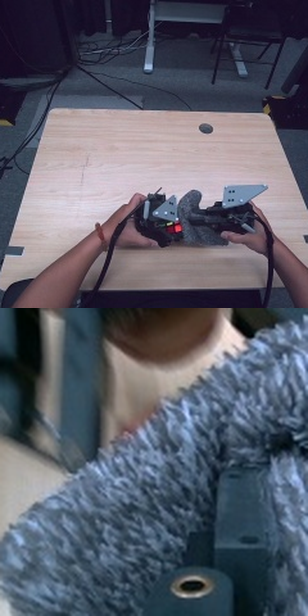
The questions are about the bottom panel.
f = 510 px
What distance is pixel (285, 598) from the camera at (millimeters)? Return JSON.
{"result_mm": 78}

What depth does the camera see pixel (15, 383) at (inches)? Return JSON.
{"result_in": 6}

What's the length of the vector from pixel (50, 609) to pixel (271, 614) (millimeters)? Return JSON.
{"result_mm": 41}

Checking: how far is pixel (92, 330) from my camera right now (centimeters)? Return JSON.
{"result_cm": 14}

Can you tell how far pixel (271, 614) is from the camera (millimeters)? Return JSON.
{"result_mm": 77}

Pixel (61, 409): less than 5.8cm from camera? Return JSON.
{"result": false}

